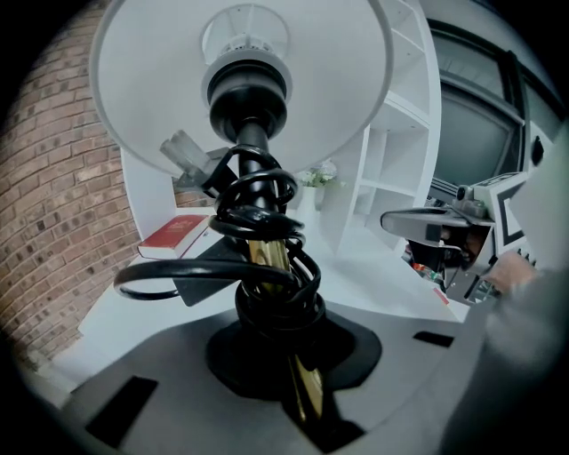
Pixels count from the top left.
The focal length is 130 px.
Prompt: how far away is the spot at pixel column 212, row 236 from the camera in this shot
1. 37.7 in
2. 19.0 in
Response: 2. 19.0 in

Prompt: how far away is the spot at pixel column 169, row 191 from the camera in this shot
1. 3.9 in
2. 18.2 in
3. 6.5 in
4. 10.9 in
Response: 2. 18.2 in

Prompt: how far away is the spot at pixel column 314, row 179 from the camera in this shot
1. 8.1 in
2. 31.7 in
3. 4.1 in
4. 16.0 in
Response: 4. 16.0 in

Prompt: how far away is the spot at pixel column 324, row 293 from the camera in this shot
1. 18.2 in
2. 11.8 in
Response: 2. 11.8 in

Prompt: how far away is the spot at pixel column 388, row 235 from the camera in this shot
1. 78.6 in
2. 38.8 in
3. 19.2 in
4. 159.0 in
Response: 3. 19.2 in

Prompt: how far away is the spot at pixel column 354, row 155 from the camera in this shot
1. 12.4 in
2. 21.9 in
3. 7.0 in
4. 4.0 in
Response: 1. 12.4 in

